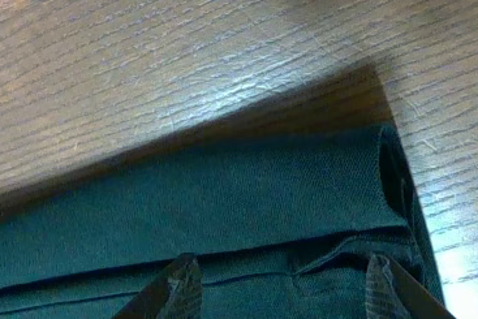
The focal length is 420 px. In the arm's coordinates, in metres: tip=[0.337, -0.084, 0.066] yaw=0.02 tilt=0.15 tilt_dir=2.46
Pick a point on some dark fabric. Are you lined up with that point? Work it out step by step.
Dark fabric: pixel (281, 206)
Where the gripper would land: (302, 170)
Error right in the image ≈ -0.008 m
Error up in the image ≈ -0.015 m
Image right, in the arm's axes = (cos(yaw), sin(yaw)) = (cos(0.02), sin(0.02)) = (1.000, 0.020)
Image up, in the arm's axes = (-sin(yaw), cos(yaw)) = (-0.020, 1.000)
Move = error right × image right + error up × image up = -0.008 × (1.000, 0.020) + (-0.015) × (-0.020, 1.000) = (-0.008, -0.015) m
New position = tip + move = (0.337, -0.084) + (-0.008, -0.015) = (0.329, -0.099) m
Distance to move = √((-0.008)² + (-0.015)²) = 0.017 m
Lined up (within 0.02 m)? 0.017 < 0.02, so yes
